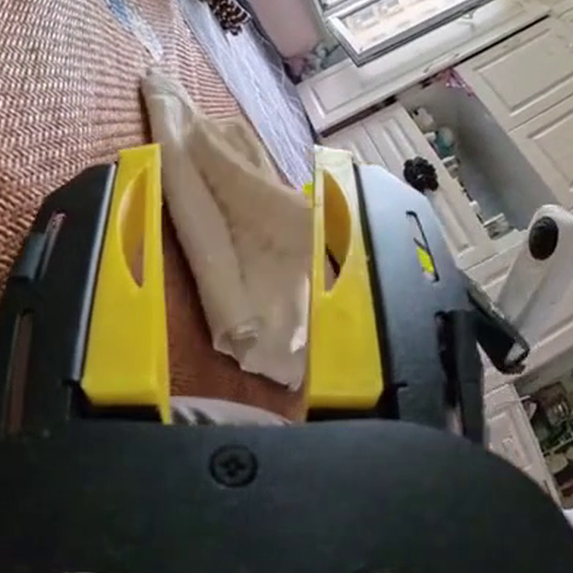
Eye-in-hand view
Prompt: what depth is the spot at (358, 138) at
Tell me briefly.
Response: Maybe 2.73 m.

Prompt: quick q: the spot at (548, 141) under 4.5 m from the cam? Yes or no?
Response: Yes

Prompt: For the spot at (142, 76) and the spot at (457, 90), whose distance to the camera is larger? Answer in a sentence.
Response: The spot at (457, 90) is farther.

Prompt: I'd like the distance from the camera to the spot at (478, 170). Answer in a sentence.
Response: Its depth is about 2.97 m.

